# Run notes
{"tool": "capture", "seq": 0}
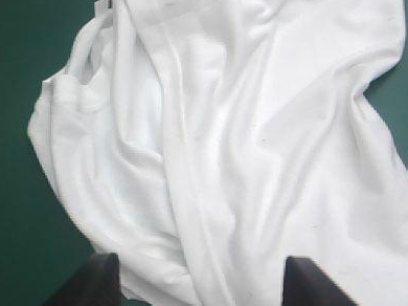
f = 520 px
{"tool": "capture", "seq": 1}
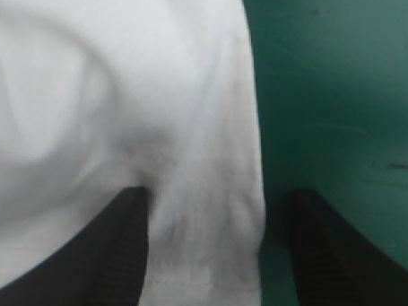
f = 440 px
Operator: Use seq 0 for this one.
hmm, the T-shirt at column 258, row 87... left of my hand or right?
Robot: right
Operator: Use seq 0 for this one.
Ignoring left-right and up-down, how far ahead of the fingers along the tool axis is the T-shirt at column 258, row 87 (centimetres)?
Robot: approximately 30.5 centimeters
